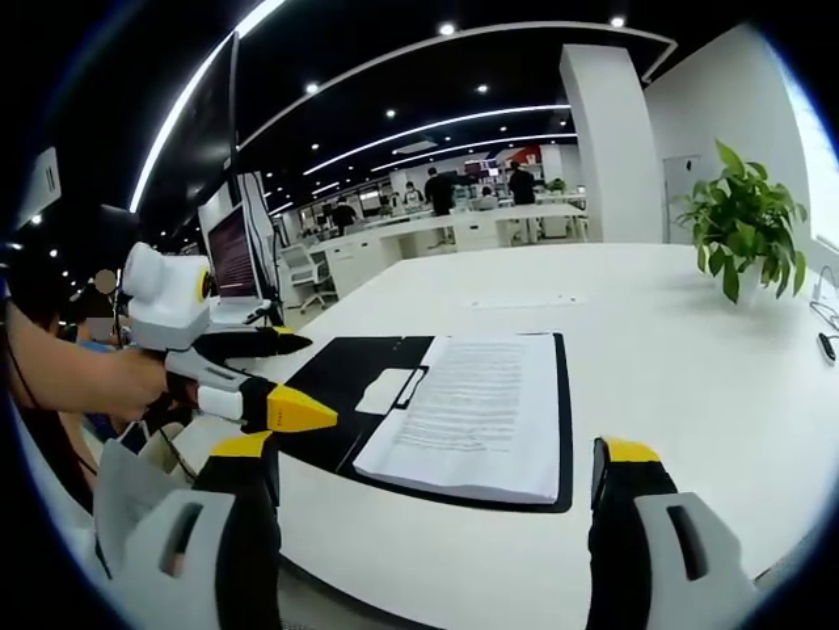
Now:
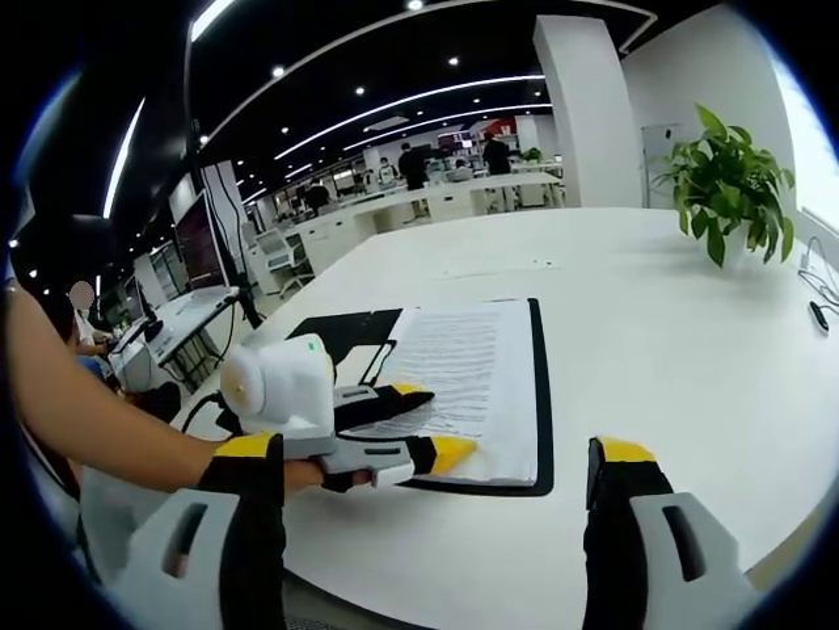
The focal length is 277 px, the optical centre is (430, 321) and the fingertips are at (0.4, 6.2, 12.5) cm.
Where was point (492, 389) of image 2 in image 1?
[519, 413]
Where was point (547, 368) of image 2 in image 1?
[569, 397]
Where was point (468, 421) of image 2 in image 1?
[496, 442]
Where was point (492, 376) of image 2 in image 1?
[519, 401]
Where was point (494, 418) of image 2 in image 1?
[520, 439]
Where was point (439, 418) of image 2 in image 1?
[469, 438]
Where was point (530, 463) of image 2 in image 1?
[551, 483]
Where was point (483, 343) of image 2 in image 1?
[510, 371]
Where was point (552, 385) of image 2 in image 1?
[573, 412]
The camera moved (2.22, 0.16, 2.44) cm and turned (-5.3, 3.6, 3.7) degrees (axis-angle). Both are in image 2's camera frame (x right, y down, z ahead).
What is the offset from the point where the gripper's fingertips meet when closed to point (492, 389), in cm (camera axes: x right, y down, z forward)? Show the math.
In image 1: (519, 413)
Lens distortion: too large to triangulate
Depth ≈ 28.1 cm
Right of the camera ≈ 6.5 cm
Down from the camera ≈ 7.1 cm
From the fingertips = (right, down, depth) - fingertips = (6.5, 7.1, 28.1) - (0.4, 6.2, 12.5) = (6.1, 0.9, 15.6) cm
If I closed now, would that point be between the fingertips? no
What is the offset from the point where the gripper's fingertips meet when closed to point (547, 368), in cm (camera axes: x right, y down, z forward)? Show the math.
In image 1: (569, 397)
Lens distortion: too large to triangulate
Depth ≈ 29.8 cm
Right of the camera ≈ 13.6 cm
Down from the camera ≈ 5.3 cm
From the fingertips = (right, down, depth) - fingertips = (13.6, 5.3, 29.8) - (0.4, 6.2, 12.5) = (13.2, -0.9, 17.3) cm
If I closed now, would that point be between the fingertips? no
